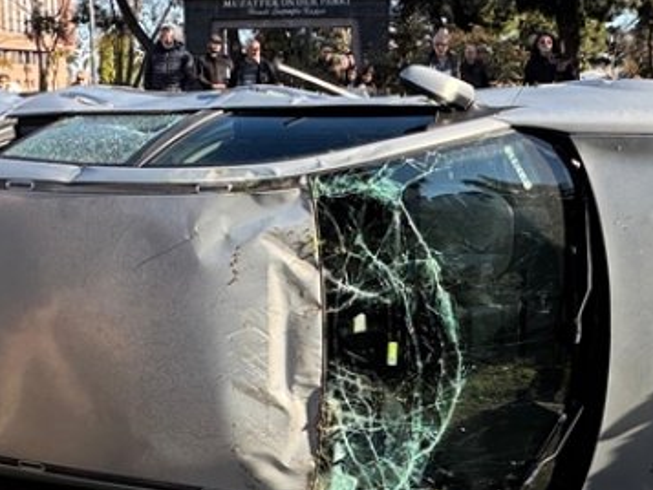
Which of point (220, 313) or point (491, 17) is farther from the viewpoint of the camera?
point (491, 17)

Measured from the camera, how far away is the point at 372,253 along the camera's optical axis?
345 centimetres

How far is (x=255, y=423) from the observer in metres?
3.23

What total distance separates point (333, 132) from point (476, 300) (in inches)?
28.1

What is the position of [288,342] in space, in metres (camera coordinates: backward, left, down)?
(-3.20, 0.11, 0.28)

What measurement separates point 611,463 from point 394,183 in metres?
1.05

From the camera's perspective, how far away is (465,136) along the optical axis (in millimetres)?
3374

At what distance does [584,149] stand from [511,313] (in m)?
0.55

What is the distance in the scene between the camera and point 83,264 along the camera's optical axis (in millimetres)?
3322

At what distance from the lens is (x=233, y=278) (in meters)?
3.17

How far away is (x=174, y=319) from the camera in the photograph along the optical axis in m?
3.20

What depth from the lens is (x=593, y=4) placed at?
21.5 metres

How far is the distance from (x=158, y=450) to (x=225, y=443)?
23 centimetres

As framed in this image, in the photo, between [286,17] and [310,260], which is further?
[286,17]

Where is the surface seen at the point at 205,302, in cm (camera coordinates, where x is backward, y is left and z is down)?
(-318, 34, 16)

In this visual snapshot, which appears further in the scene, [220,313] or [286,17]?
[286,17]

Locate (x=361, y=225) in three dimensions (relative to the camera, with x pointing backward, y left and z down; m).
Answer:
(-3.44, -0.11, -0.06)

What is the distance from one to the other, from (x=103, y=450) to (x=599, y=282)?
1568 millimetres

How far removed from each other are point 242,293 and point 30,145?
1.23 meters

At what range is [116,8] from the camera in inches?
1260

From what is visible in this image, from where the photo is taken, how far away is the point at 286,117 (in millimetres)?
3840
